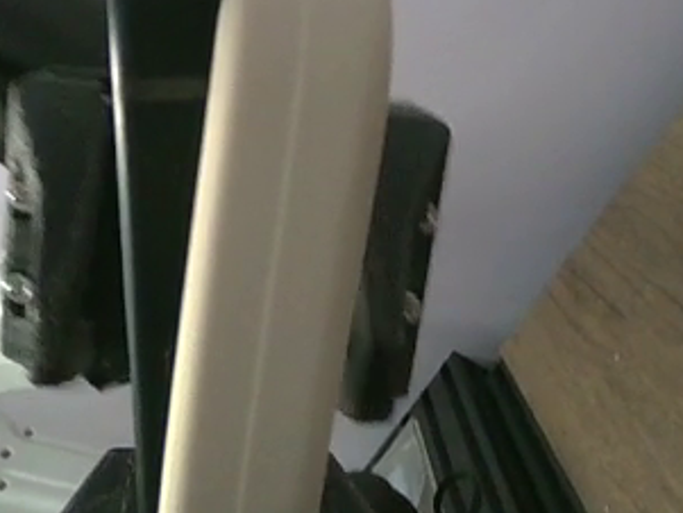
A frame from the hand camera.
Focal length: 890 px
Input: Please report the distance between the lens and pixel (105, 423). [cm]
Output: It's roughly 79.8 centimetres from the lens.
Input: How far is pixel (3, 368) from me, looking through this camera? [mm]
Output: Roughly 387 millimetres.
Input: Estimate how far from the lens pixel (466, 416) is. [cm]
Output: It's roughly 71.5 centimetres from the lens.
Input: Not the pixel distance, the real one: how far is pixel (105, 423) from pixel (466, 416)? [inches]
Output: Roughly 12.6 inches.
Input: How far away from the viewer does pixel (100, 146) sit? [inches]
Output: The depth is 6.7 inches.
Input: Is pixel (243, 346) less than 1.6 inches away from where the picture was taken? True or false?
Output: False
